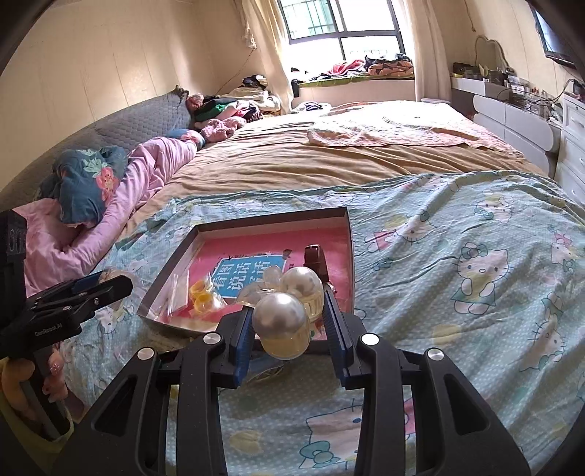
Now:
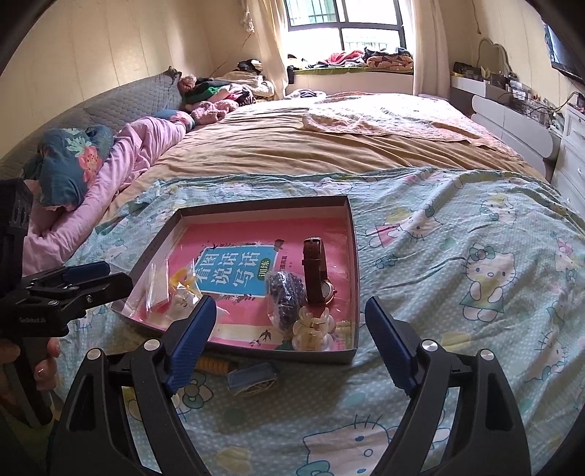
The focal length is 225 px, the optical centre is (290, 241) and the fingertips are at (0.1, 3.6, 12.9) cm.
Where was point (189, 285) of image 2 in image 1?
[208, 292]
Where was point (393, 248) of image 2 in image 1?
[388, 251]
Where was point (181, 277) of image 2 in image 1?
[200, 285]
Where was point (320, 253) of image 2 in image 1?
[319, 257]
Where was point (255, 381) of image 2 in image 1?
[265, 368]
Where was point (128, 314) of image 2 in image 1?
[153, 319]
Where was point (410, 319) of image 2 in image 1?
[403, 313]
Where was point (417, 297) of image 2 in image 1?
[409, 294]
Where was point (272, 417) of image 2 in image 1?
[280, 402]
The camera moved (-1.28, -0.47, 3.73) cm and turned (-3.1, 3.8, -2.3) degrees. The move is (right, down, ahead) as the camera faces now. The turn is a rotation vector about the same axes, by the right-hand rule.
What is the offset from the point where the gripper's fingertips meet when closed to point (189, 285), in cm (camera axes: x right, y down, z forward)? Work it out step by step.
Match in image 1: (208, 292)
Lens distortion: small
Corrected for the turn = (208, 292) rotated by (3.1, -3.8, 2.3) degrees = (190, 277)
Parallax in y = 277 − 285 = -8 px, too small to triangulate
Estimated depth ≈ 25.8 cm
Right of the camera ≈ -12.6 cm
Down from the camera ≈ 5.6 cm
From the fingertips = (right, down, depth) − fingertips = (-12.6, 5.6, 25.8) − (0.1, 3.6, 12.9) = (-12.7, 2.0, 12.9) cm
Between the fingers? no
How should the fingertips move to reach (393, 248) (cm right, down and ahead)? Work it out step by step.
Match in image 1: (388, 251)
Lens distortion: small
Corrected for the turn = (388, 251) rotated by (3.1, -3.8, 2.3) degrees = (370, 242)
Parallax in x = 370 − 393 = -23 px
Pixels from centre = 370 − 290 = 80 px
Depth = (focal length × move right − pixels from centre × move ahead) ÷ parallax = (225 × (-1.28) − 80 × 3.73) ÷ (-23) = (-288 − 298.4) ÷ (-23) = -586.4 ÷ (-23) = 25.5 cm
Right of the camera ≈ 12.6 cm
Down from the camera ≈ 0.9 cm
From the fingertips = (right, down, depth) − fingertips = (12.6, 0.9, 25.5) − (0.1, 3.6, 12.9) = (12.5, -2.7, 12.6) cm
Between the fingers? no
